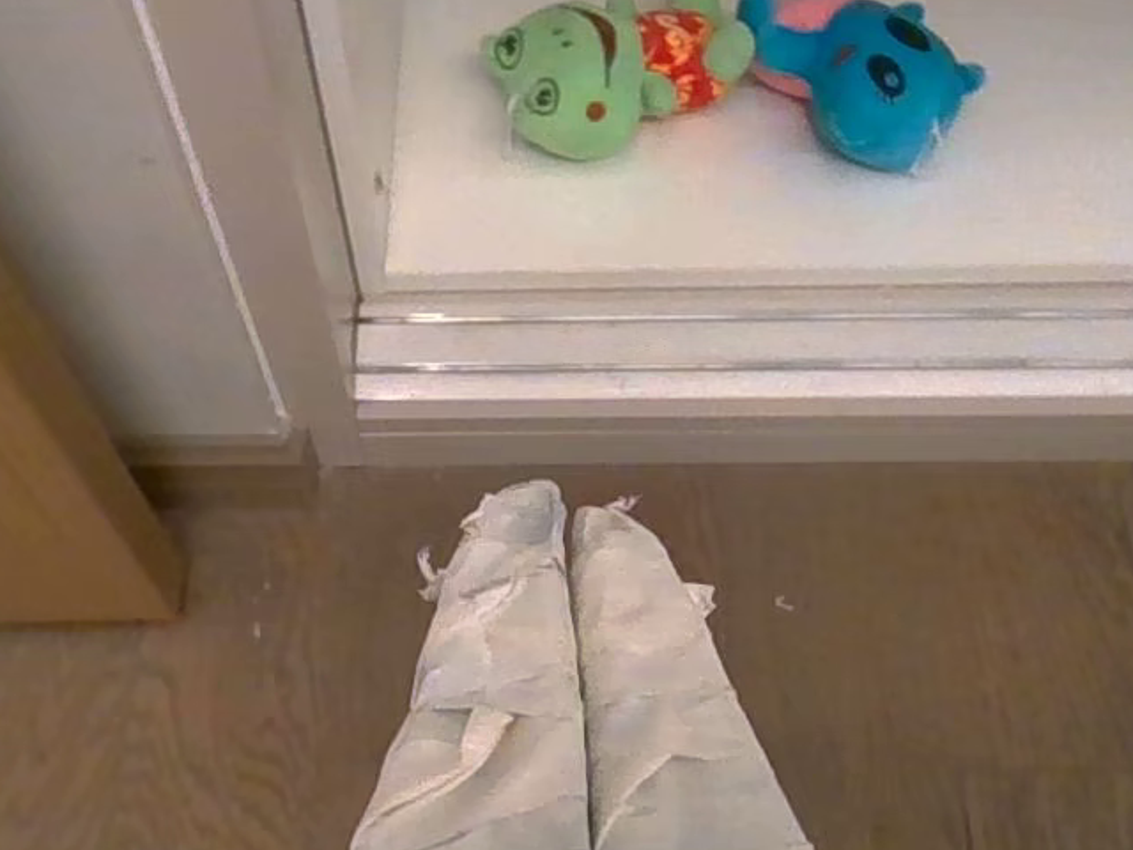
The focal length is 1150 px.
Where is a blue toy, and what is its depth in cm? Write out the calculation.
Position in the image: (857, 59)
Endpoints: (809, 101), (901, 3)
Span in the image = sqrt((901 - 809)**2 + (101 - 3)**2) = 134 px
True span ~ 9.0 cm
Depth = focal length * true span / span in the image = 1150 * 9.0 / 134 = 77.2 cm
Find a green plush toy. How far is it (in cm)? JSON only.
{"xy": [606, 68], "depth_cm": 79.1}
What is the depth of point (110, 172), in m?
0.568
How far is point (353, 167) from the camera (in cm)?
73.1
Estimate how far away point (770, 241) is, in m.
0.817
